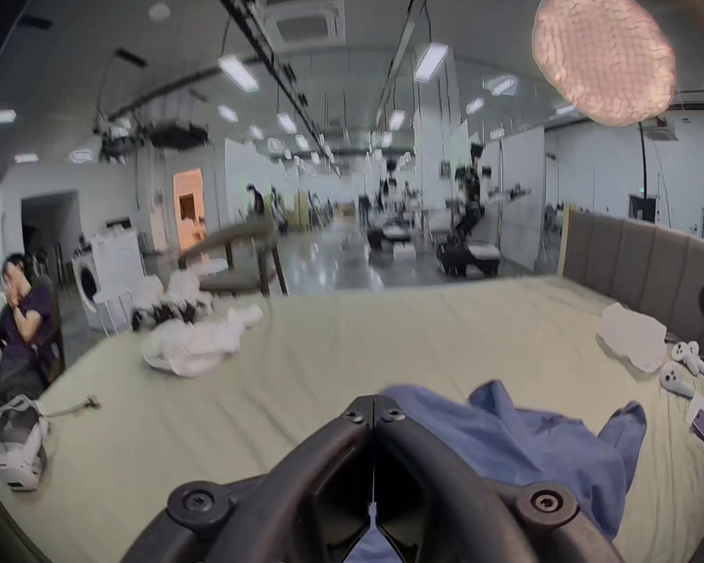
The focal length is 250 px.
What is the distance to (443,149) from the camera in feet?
17.042

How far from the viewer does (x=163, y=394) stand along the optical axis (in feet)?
1.370

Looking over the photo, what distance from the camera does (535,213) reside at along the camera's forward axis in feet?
7.620

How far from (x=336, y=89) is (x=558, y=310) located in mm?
7853

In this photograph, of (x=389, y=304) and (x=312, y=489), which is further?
(x=389, y=304)

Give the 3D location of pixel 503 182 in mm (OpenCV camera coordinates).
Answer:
(2075, -1404, 2913)

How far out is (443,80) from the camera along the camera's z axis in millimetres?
4650

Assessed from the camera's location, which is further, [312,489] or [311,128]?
[311,128]

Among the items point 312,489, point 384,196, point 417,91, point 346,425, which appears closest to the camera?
point 312,489

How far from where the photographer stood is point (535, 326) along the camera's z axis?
59.5 centimetres

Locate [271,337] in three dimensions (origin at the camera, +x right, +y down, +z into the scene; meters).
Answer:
(-0.224, 0.153, 0.667)

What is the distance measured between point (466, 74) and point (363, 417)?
766.5 cm

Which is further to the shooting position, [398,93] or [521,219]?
[398,93]

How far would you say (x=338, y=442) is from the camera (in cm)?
7.3

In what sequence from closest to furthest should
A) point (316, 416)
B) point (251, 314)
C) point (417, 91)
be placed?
point (316, 416) < point (251, 314) < point (417, 91)

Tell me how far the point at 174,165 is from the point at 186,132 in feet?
4.489

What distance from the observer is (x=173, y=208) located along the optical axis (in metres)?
5.951

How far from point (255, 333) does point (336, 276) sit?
235.5 centimetres

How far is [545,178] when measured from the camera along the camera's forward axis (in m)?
2.056

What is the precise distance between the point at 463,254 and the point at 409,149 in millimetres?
5708

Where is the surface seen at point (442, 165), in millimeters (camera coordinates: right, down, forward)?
(2095, -2756, 5282)

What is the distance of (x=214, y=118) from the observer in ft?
18.274

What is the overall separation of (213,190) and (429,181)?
565.5cm
